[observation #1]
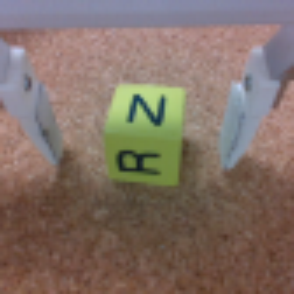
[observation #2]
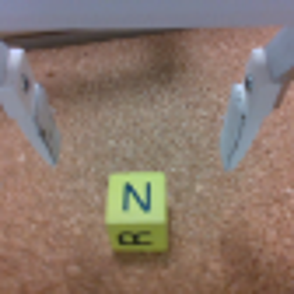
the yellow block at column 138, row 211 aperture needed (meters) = 0.03
